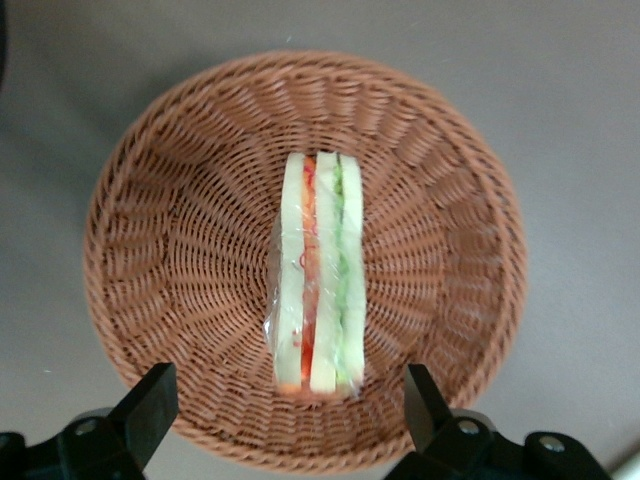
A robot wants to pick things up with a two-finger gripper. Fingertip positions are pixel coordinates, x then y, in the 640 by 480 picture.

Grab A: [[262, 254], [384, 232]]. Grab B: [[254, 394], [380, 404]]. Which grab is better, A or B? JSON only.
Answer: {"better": "A", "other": "slips"}

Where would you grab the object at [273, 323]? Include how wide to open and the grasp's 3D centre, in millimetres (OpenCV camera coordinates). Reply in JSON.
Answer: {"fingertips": [[261, 268], [380, 270]], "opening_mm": 77, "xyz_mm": [-1, 16, 254]}

